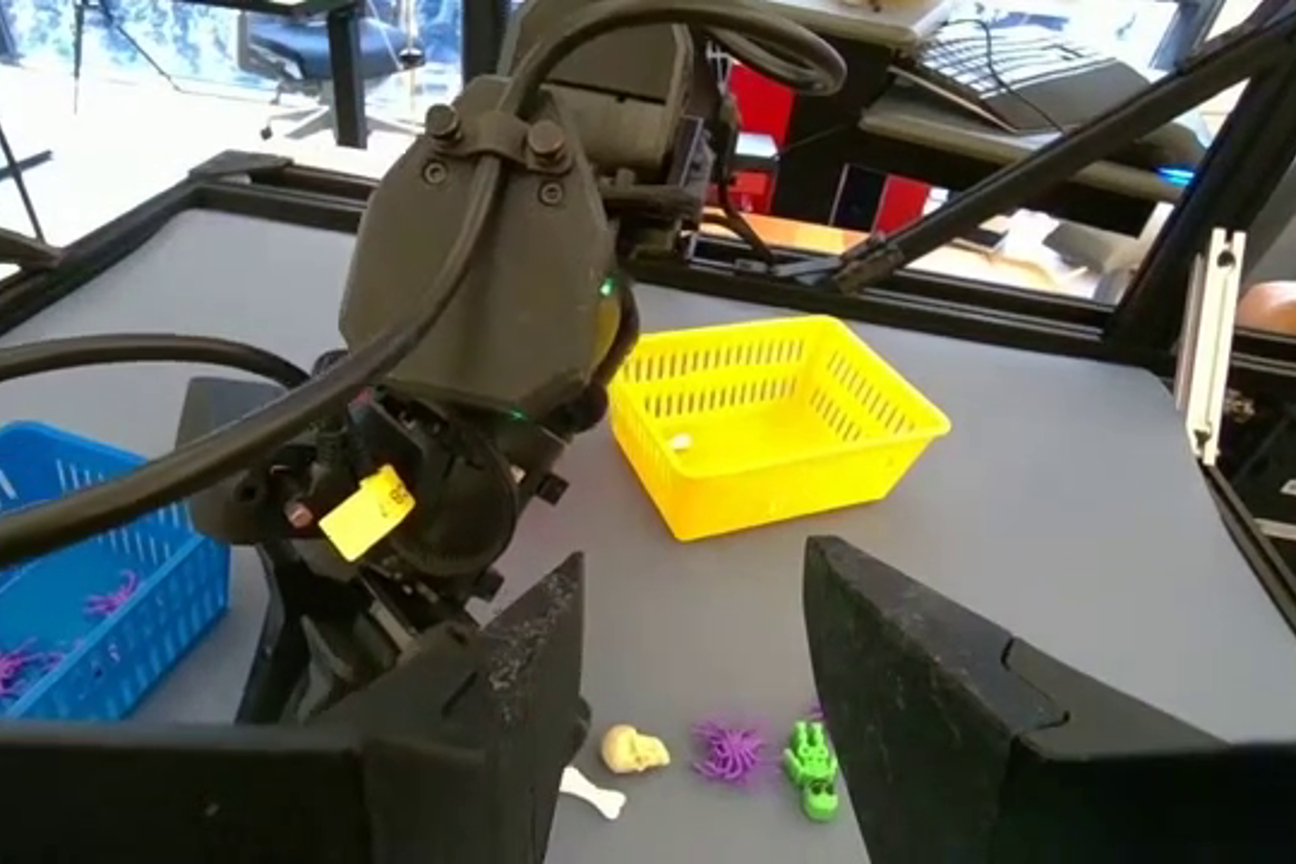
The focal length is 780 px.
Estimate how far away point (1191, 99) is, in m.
0.458
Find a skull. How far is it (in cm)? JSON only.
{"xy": [632, 752], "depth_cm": 28.1}
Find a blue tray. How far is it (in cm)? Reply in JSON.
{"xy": [94, 658], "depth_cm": 24.9}
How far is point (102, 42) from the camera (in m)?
2.989
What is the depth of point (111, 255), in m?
0.527
